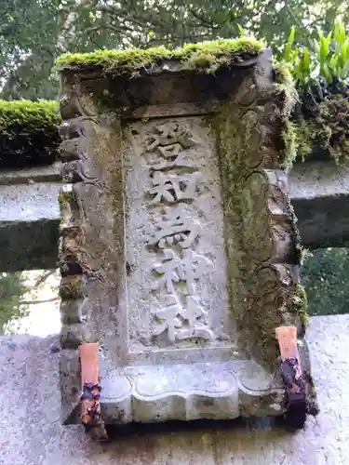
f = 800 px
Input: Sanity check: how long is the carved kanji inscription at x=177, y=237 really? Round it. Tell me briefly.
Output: close to 0.4 metres
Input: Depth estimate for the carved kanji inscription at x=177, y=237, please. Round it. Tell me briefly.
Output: It's about 1.6 metres away.
